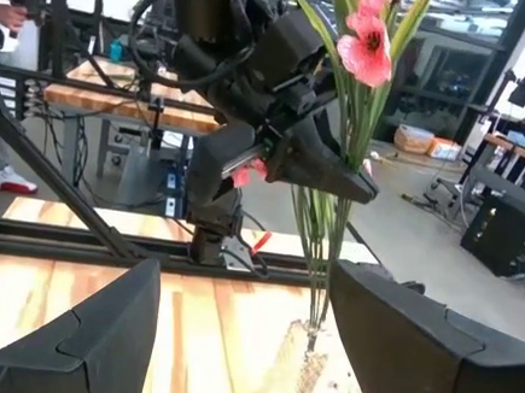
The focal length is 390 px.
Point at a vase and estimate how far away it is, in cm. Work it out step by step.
Pixel: (298, 365)
Opposite edges: (274, 362), (316, 381)
Span in pixels = √((316 − 274)² + (381 − 362)²) = 46 px
True span ≈ 4.9 cm
Distance from the camera = focal length × true span / span in pixels = 390 × 4.9 / 46 = 41.5 cm
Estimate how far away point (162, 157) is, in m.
2.779
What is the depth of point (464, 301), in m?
2.487
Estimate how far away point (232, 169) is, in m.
0.274
